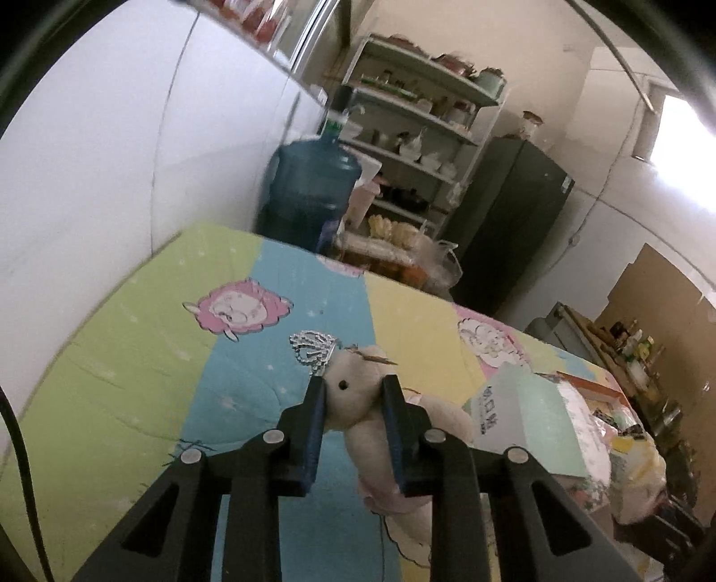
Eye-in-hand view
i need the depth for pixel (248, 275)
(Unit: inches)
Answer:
About 10.0 inches
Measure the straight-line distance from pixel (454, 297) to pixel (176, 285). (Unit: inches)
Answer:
About 77.7 inches
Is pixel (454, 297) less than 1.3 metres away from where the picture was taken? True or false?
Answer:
False
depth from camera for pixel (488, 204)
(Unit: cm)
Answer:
About 157.1 centimetres
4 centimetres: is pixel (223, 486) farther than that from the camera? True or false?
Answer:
True
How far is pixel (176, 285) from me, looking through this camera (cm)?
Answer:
About 20.6 centimetres
